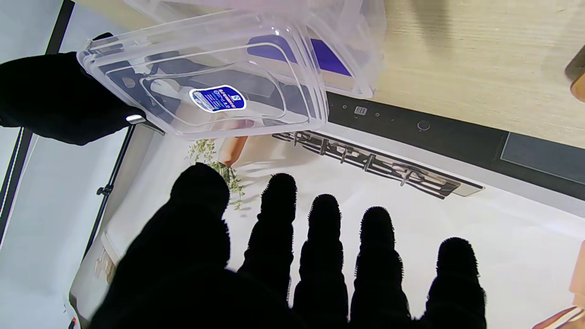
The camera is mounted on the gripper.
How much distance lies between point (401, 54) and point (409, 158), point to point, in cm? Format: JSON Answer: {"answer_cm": 25.8}
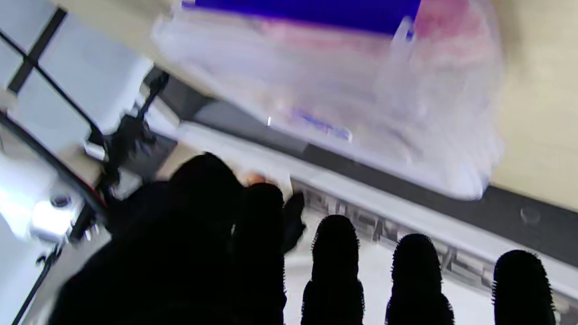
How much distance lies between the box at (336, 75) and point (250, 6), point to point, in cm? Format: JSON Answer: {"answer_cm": 6.8}
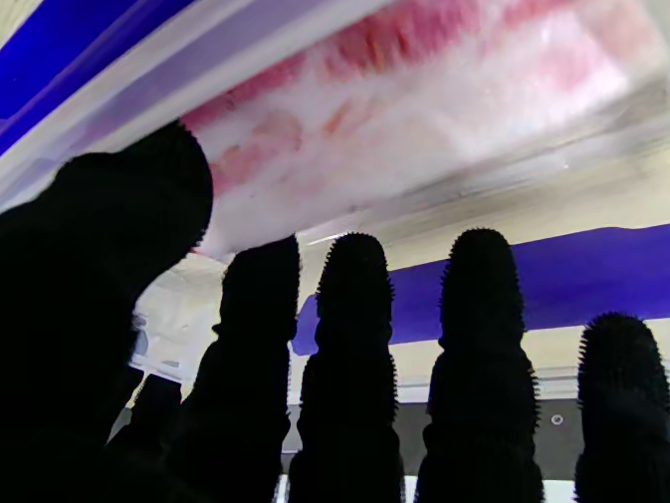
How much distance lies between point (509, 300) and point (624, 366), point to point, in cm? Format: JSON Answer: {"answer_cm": 2.6}
